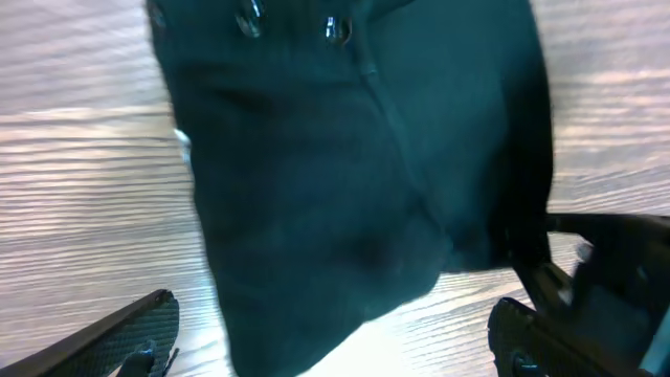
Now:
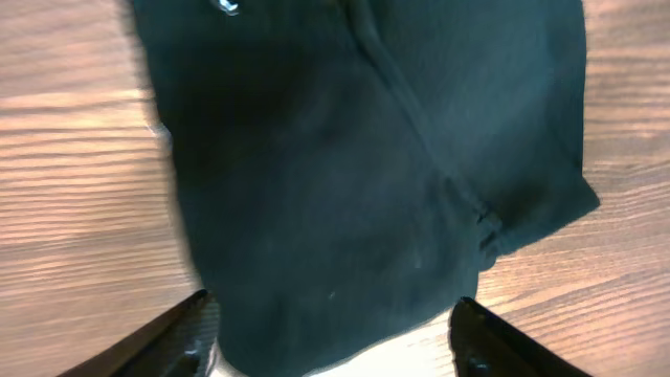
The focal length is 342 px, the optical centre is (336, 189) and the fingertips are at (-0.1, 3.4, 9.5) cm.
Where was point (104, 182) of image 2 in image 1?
[115, 184]
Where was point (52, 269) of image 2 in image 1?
[69, 258]
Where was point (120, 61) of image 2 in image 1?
[132, 80]
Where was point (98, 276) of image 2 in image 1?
[109, 265]
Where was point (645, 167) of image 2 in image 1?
[594, 177]
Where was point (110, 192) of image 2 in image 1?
[119, 192]
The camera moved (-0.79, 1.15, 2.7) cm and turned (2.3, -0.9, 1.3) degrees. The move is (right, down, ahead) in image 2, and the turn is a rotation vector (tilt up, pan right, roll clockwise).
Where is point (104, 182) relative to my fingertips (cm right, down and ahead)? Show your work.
Same point in image 1: (115, 184)
Lens distortion: small
With the camera's turn undone = (115, 184) rotated by (-2.3, 0.9, -1.3) degrees = (123, 203)
Disparity in y = 203 - 182 = 21 px
Pixels from centre = 203 - 189 = 14 px
Depth = (focal length · move down - pixels from centre · move ahead) / disparity = (342 · 1.15 - 14 · 2.7) / 21 = (393.3 - 37.8) / 21 = 355.5 / 21 = 16.9 cm
Right of the camera = (x - centre x) · depth / focal length = (104 - 336) · 16.9 / 342 = -11.5 cm
Down from the camera = (y - centre y) · depth / focal length = (182 - 189) · 16.9 / 342 = -0.3 cm
Offset = (right, down, depth) - fingertips = (-11.5, -0.3, 16.9) - (-0.1, 3.4, 9.5) = (-11.4, -3.7, 7.4) cm
Between the fingers? no
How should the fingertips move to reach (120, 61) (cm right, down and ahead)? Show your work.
Same point in image 1: (132, 80)
Lens distortion: small
With the camera's turn undone = (132, 80) rotated by (-2.3, 0.9, -1.3) degrees = (139, 100)
Disparity in y = 100 - 61 = 39 px
Pixels from centre = 100 - 189 = -89 px
Depth = (focal length · move down - pixels from centre · move ahead) / disparity = (342 · 1.15 - (-89) · 2.7) / 39 = (393.3 - (-240.3)) / 39 = 633.6 / 39 = 16.2 cm
Right of the camera ≈ -10.4 cm
Down from the camera ≈ -6.2 cm
Offset = (right, down, depth) - fingertips = (-10.4, -6.2, 16.2) - (-0.1, 3.4, 9.5) = (-10.3, -9.6, 6.7) cm
Between the fingers? no
